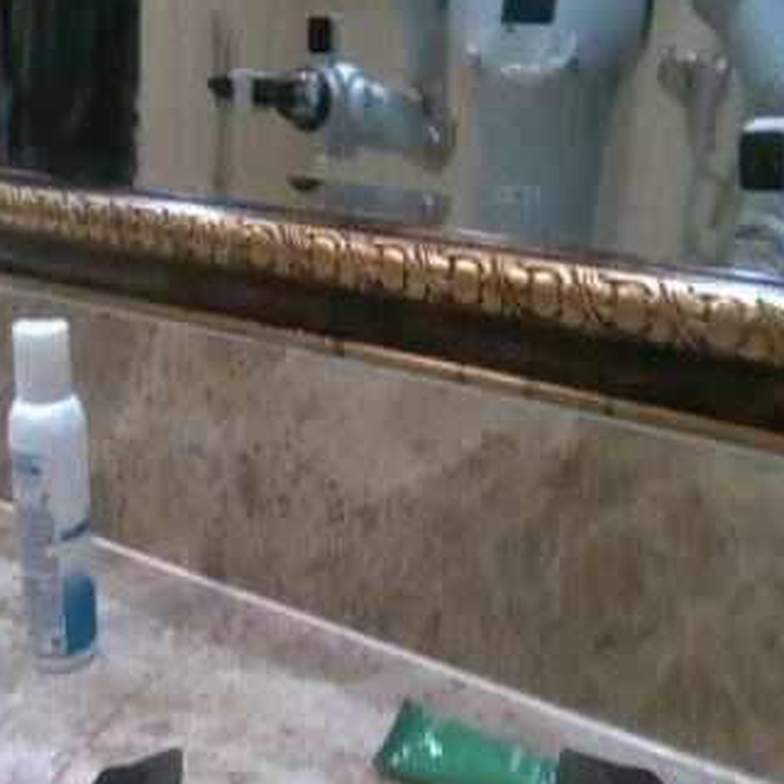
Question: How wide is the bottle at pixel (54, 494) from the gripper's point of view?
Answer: It's about 3.7 centimeters across.

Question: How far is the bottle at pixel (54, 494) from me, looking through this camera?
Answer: Somewhere near 40.5 centimeters.

